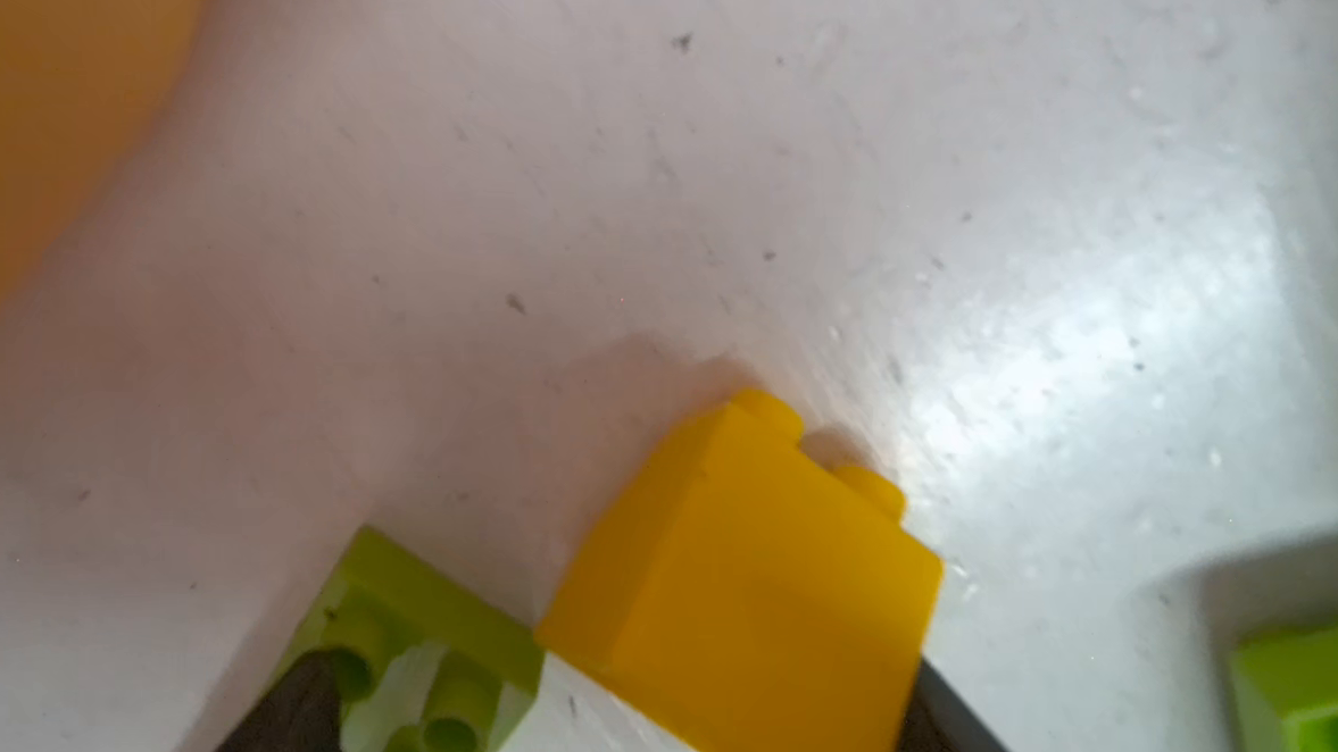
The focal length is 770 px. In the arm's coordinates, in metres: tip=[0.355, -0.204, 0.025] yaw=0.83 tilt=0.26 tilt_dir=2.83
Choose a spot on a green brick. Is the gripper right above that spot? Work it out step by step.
Green brick: pixel (407, 708)
Spot straight below the gripper: (598, 622)
Error right in the picture: about -0.025 m
Error up in the picture: about -0.007 m
Picture right, in the arm's axes = (cos(yaw), sin(yaw)) = (cos(0.83), sin(0.83)) = (0.675, 0.738)
Picture up, in the arm's axes = (-sin(yaw), cos(yaw)) = (-0.738, 0.675)
Move = error right * picture right + error up * picture up = -0.025 * (0.675, 0.738) + (-0.007) * (-0.738, 0.675) = (-0.012, -0.023) m
New position = tip + move = (0.355, -0.204) + (-0.012, -0.023) = (0.343, -0.227) m
Distance to move = sqrt((-0.012)^2 + (-0.023)^2) = 0.026 m
Lined up (within 0.02 m)? 0.026 >= 0.02, so no
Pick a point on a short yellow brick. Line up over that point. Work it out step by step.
Short yellow brick: pixel (748, 625)
Spot straight below the gripper: (598, 622)
Error right in the picture: about 0.018 m
Error up in the picture: about 0.019 m
Picture right, in the arm's axes = (cos(yaw), sin(yaw)) = (cos(0.83), sin(0.83)) = (0.675, 0.738)
Picture up, in the arm's axes = (-sin(yaw), cos(yaw)) = (-0.738, 0.675)
Move = error right * picture right + error up * picture up = 0.018 * (0.675, 0.738) + 0.019 * (-0.738, 0.675) = (-0.002, 0.026) m
New position = tip + move = (0.355, -0.204) + (-0.002, 0.026) = (0.353, -0.178) m
Distance to move = sqrt((-0.002)^2 + 0.026^2) = 0.026 m
Lined up to begin with (within 0.02 m)? 0.026 >= 0.02, so no
